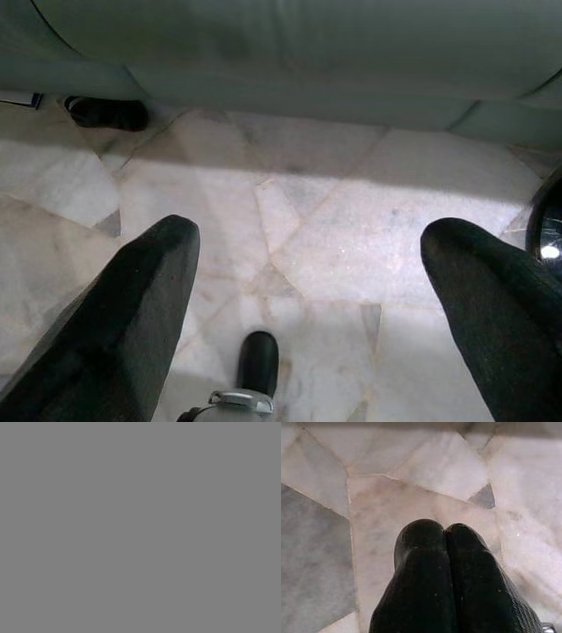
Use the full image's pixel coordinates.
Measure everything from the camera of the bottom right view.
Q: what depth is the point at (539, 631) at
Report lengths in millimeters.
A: Depth: 65 mm.
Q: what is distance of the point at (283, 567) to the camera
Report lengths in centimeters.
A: 75.9 cm from the camera.
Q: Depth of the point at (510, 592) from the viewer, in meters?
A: That's 0.066 m.
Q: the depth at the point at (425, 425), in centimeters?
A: The camera is 72.9 cm from the point at (425, 425).
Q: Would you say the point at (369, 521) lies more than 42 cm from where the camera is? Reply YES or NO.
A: YES
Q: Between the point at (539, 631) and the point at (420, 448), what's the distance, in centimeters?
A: It's about 69.0 cm.
